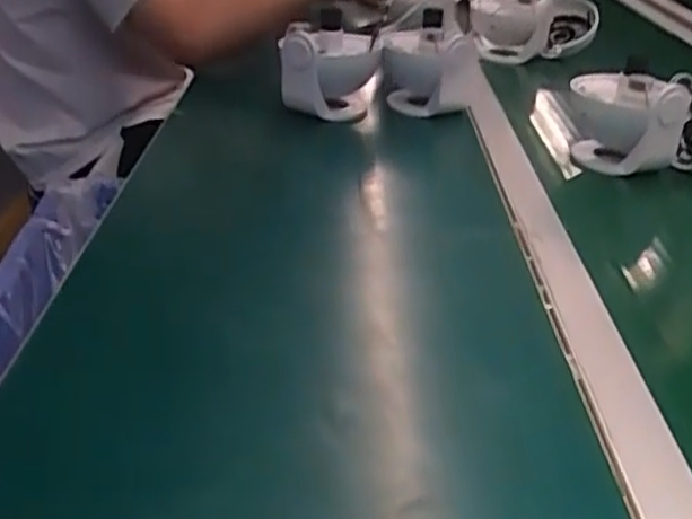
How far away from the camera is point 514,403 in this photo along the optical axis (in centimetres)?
49.8

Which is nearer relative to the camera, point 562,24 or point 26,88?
point 562,24

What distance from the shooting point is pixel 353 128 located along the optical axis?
888mm

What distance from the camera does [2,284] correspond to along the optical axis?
2.866 ft

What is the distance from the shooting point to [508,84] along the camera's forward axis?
3.573ft

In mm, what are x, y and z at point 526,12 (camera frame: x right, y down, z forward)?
(240, -328, 1044)

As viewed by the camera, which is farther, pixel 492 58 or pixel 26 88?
pixel 26 88

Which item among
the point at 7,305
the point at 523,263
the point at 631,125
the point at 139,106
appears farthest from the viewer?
the point at 139,106

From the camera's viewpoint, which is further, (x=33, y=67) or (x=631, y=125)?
(x=33, y=67)

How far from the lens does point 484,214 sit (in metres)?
0.68

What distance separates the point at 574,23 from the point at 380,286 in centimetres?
68.7

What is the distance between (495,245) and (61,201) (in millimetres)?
677

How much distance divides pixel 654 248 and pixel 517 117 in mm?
371

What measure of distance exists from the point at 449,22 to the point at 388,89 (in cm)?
17.7

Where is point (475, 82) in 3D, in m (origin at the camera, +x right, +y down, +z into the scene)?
(0.141, -0.191, 0.851)

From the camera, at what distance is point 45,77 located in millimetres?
1228

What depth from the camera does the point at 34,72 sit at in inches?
48.15

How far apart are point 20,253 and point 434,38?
0.53 metres

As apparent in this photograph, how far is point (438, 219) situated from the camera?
2.170 ft

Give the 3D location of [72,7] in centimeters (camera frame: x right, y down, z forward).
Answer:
(-38.3, -35.4, 112.1)

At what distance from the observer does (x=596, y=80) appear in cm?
78.7

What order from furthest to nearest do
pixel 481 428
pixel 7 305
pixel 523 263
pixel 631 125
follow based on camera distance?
pixel 7 305, pixel 631 125, pixel 523 263, pixel 481 428

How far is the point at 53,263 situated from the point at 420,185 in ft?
1.58
